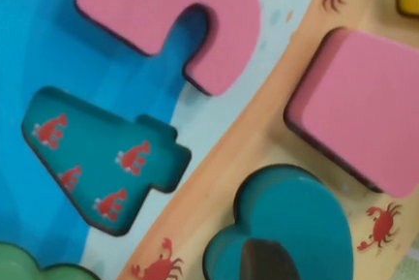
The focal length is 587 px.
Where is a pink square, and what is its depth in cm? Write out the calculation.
Position in the image: (375, 110)
Edge pixels: (342, 165), (409, 47)
Apparent size = sqrt((409 - 342)^2 + (165 - 47)^2) = 136 px
True size ≈ 2.9 cm
Depth = focal length * true size / apparent size = 587 * 2.9 / 136 = 12.5 cm
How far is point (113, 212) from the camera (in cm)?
14.1
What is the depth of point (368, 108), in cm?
12.9
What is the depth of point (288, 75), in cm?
13.2
